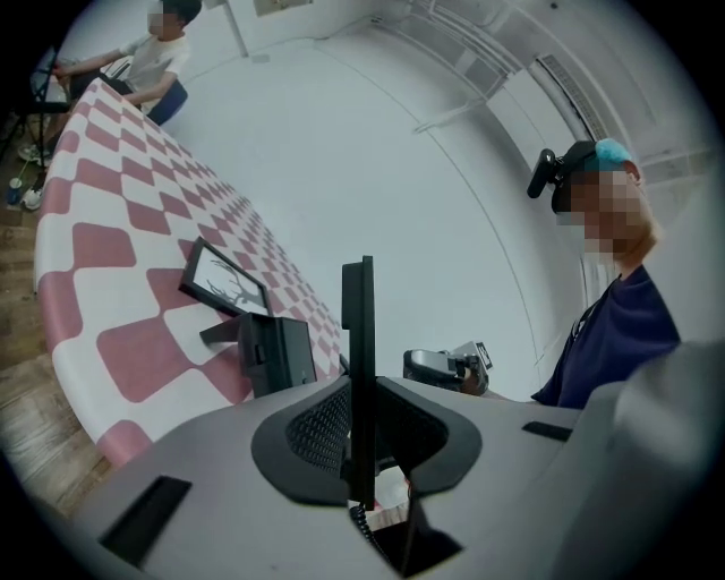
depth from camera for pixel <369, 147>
roughly 939 millimeters
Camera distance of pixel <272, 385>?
roughly 160 millimeters
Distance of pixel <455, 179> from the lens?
roughly 1016 millimeters
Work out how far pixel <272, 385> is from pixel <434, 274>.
roughly 1086 millimeters
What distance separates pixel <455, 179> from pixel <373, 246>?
roughly 820 millimeters
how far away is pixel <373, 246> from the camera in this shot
roughly 1003 millimeters
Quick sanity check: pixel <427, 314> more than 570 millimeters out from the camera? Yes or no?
yes
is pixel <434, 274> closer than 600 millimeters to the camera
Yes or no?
no
